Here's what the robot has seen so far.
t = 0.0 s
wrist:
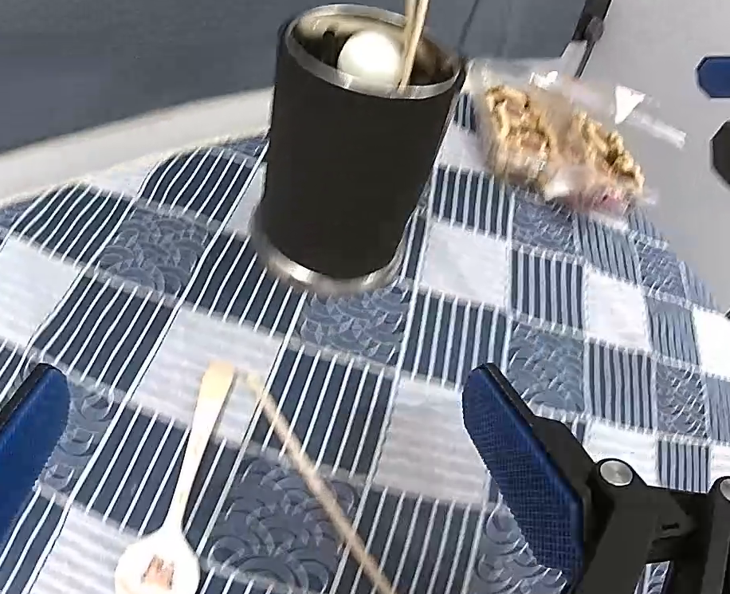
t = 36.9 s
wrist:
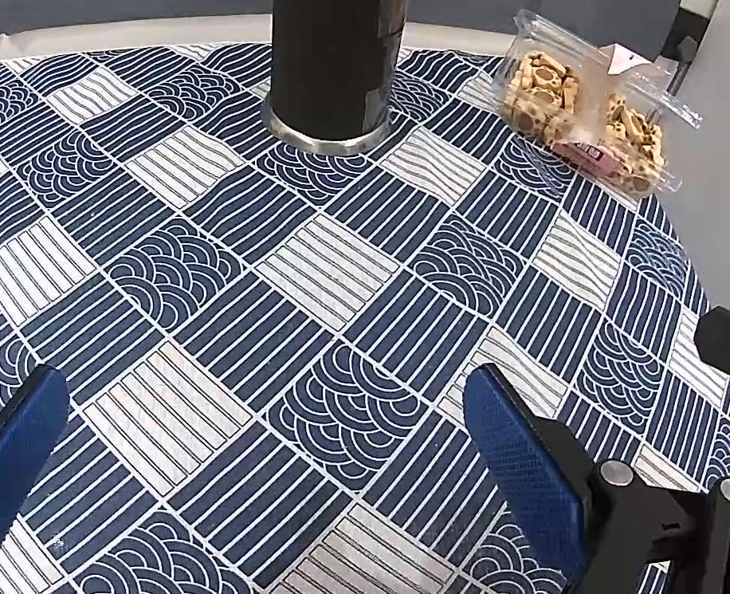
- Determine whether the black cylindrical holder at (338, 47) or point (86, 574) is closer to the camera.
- point (86, 574)
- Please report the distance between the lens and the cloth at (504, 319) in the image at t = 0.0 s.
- 36.4 cm
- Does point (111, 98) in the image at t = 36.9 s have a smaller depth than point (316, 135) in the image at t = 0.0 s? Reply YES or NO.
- NO
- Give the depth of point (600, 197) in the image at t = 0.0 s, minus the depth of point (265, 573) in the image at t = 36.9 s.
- 18.8 cm
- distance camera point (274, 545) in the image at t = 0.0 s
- 24.2 cm
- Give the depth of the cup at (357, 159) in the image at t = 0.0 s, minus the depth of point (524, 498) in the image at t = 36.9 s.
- 15.8 cm
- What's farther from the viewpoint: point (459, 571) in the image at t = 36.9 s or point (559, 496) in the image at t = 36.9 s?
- point (459, 571) in the image at t = 36.9 s
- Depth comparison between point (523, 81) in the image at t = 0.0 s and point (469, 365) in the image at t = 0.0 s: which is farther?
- point (523, 81) in the image at t = 0.0 s
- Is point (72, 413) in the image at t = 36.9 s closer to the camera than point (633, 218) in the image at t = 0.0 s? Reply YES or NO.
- YES
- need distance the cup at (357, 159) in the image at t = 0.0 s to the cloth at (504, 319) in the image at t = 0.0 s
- 18.3 cm
